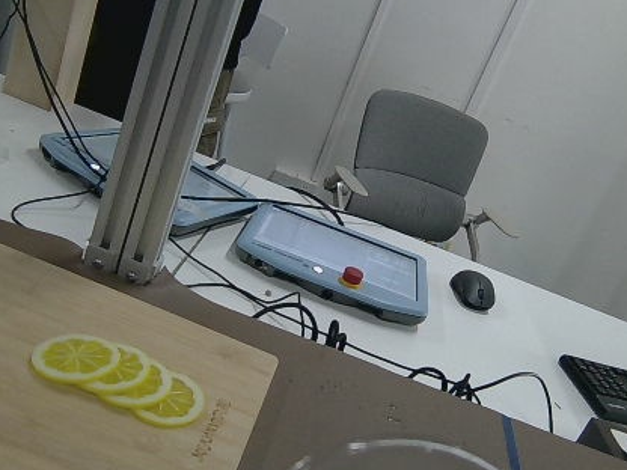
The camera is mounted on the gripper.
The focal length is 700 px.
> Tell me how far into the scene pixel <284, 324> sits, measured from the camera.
88.0 cm.
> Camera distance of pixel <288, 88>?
251.4 cm.
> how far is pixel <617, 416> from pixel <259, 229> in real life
58.4 cm.
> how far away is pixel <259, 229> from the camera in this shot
106.2 cm.
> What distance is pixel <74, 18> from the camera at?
122.5 cm.
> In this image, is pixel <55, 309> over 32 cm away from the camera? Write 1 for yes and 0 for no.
1
